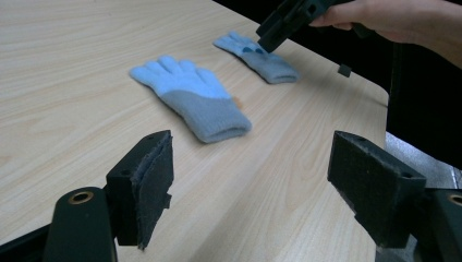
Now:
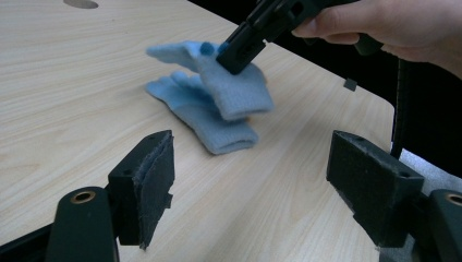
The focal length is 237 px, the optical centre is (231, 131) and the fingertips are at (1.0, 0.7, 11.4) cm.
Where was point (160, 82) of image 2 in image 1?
[146, 67]
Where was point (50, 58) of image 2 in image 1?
[23, 41]
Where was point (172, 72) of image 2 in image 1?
[159, 57]
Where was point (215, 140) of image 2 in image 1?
[205, 128]
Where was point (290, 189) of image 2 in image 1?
[285, 178]
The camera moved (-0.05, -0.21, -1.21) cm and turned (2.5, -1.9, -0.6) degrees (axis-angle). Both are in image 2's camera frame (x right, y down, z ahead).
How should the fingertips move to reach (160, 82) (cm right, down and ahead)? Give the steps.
Match in image 1: (146, 67)
Lens distortion: small
Corrected for the turn = (146, 67) rotated by (-2.5, 1.9, 0.6) degrees = (156, 78)
Shift in x = 156 - 160 = -4 px, too small to triangulate
Depth: about 26.9 cm
Right of the camera = (x - centre x) * depth / focal length = (160 - 231) * 26.9 / 237 = -8.1 cm
Down from the camera = (y - centre y) * depth / focal length = (82 - 131) * 26.9 / 237 = -5.6 cm
From the fingertips = (right, down, depth) - fingertips = (-8.1, -5.6, 26.9) - (1.0, 0.7, 11.4) = (-9.1, -6.3, 15.5) cm
Between the fingers? no
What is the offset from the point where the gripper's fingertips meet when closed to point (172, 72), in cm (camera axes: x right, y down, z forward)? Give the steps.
Match in image 1: (159, 57)
Lens distortion: small
Corrected for the turn = (159, 57) rotated by (-2.5, 1.9, 0.6) degrees = (169, 68)
Shift in y = 68 - 72 = -4 px, too small to triangulate
Depth: about 28.8 cm
Right of the camera = (x - centre x) * depth / focal length = (172 - 231) * 28.8 / 237 = -7.2 cm
Down from the camera = (y - centre y) * depth / focal length = (72 - 131) * 28.8 / 237 = -7.2 cm
From the fingertips = (right, down, depth) - fingertips = (-7.2, -7.2, 28.8) - (1.0, 0.7, 11.4) = (-8.2, -7.9, 17.4) cm
Between the fingers? no
